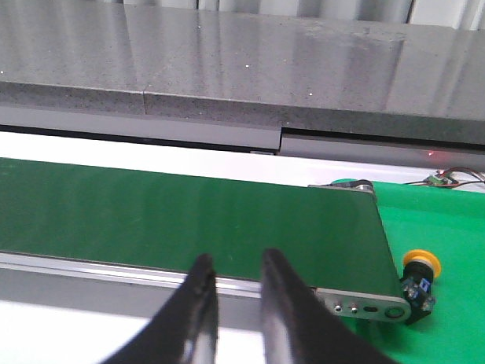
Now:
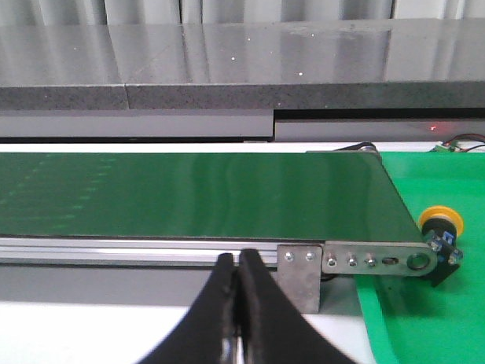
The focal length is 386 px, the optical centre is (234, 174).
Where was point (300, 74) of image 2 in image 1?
[310, 92]
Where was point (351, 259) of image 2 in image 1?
[338, 306]
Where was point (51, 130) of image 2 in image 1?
[69, 126]
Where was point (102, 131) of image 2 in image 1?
[118, 131]
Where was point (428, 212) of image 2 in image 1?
[410, 254]
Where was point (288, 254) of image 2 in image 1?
hidden
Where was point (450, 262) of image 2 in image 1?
[423, 308]
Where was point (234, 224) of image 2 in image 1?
[239, 262]
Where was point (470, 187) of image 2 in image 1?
[454, 223]
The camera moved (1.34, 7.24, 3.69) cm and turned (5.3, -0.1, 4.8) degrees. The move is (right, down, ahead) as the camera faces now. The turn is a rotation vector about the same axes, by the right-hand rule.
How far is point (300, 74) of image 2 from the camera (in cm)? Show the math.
Match in image 1: (310, 92)
Lens distortion: small
With the camera's turn undone = (310, 92) rotated by (-5.3, 0.1, -4.8) degrees = (304, 123)
Shift in y = 123 − 74 = 49 px
Pixels from centre = 123 − 174 = -51 px
Depth = (focal length × move down − pixels from centre × move ahead) ÷ shift = (386 × 7.24 − (-51) × 3.69) ÷ 49 = (2794.64 − (-188.19)) ÷ 49 = 2982.83 ÷ 49 = 60.9 cm
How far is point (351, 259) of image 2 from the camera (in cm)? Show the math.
Match in image 1: (338, 306)
Lens distortion: small
With the camera's turn undone = (338, 306) rotated by (-5.3, 0.1, -4.8) degrees = (355, 338)
Shift in y = 338 − 259 = 79 px
Pixels from centre = 338 − 174 = 164 px
Depth = (focal length × move down − pixels from centre × move ahead) ÷ shift = (386 × 7.24 − 164 × 3.69) ÷ 79 = (2794.64 − 605.16) ÷ 79 = 2189.48 ÷ 79 = 27.7 cm
